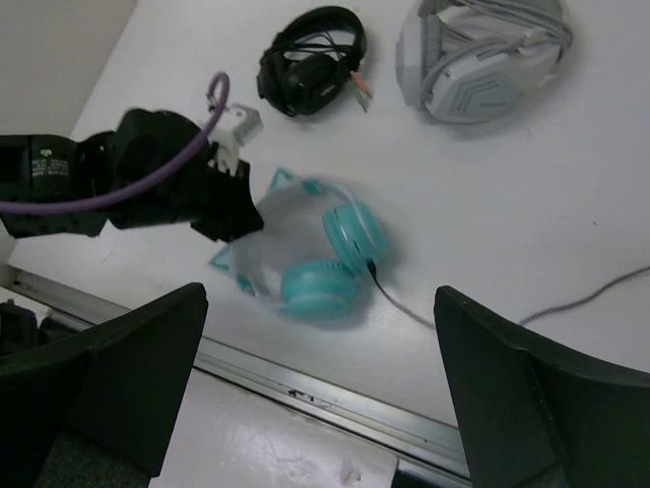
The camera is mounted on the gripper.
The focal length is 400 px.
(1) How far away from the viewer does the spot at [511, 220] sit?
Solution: 439 mm
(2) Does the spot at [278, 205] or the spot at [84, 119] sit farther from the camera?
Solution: the spot at [84, 119]
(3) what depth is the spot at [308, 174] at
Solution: 561 mm
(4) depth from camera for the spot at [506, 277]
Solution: 422 mm
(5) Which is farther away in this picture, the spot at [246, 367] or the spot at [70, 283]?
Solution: the spot at [70, 283]
